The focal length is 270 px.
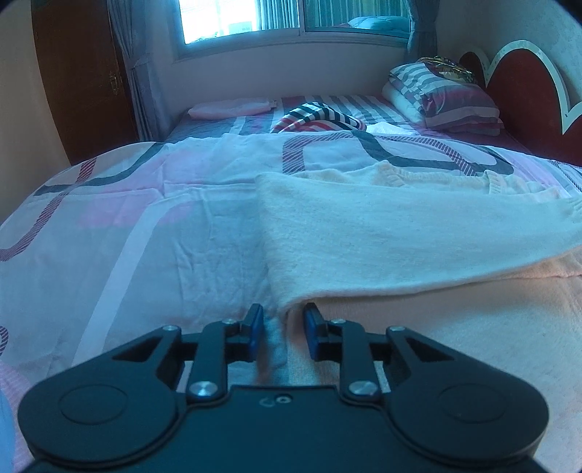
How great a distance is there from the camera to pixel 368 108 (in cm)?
132.4

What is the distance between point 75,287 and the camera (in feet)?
0.574

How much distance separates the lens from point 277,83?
5.062ft

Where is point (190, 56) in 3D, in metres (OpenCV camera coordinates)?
(-0.626, -1.257, 1.385)

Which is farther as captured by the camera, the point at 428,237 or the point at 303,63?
the point at 303,63

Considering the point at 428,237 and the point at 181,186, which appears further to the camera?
the point at 181,186

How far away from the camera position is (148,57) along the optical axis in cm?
126.6

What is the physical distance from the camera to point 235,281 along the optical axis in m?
0.183

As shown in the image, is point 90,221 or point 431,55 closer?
point 90,221

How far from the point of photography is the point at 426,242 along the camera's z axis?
184 millimetres

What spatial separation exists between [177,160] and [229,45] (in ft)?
5.189

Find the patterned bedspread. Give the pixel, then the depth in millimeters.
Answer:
(145, 237), 219 millimeters

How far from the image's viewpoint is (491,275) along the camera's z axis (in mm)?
158

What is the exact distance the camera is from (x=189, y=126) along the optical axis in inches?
51.70

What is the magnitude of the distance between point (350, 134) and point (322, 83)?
1.504 meters

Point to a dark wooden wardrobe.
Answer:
(84, 80)

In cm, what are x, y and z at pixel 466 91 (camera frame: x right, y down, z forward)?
(89.4, -76.7, 94.9)

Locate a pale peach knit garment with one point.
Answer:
(399,233)

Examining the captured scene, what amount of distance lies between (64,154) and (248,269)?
2562 mm

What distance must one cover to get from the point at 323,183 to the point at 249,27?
197.7cm
